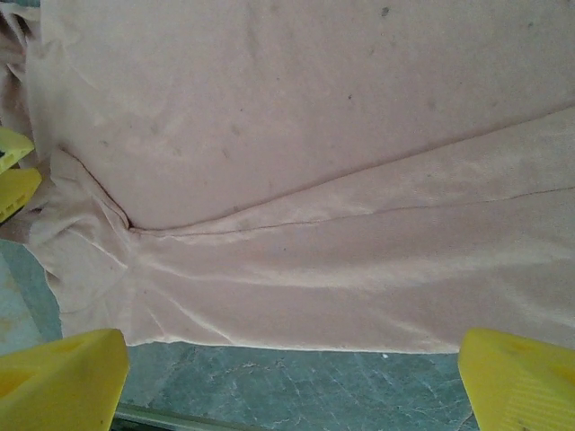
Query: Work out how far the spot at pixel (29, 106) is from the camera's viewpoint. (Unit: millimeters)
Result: 395mm.
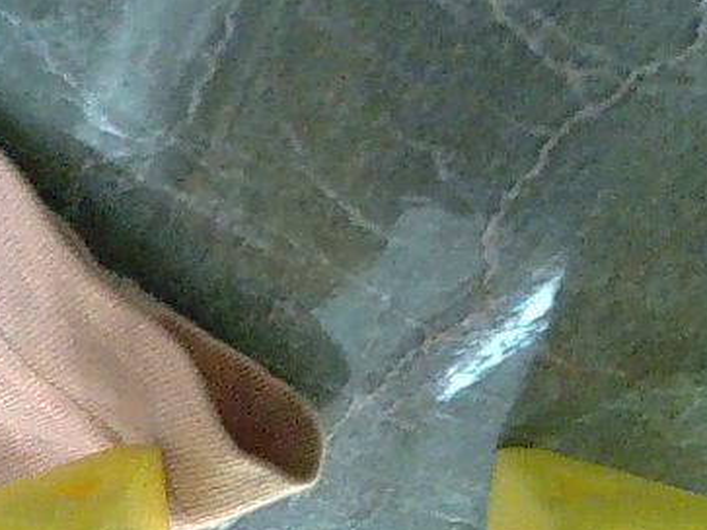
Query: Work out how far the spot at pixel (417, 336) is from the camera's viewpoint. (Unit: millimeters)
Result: 82mm.
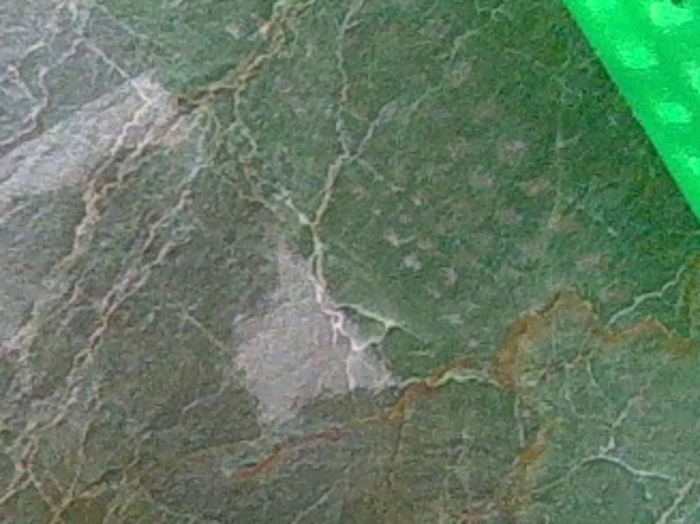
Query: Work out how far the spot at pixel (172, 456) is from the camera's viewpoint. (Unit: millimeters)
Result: 99mm.
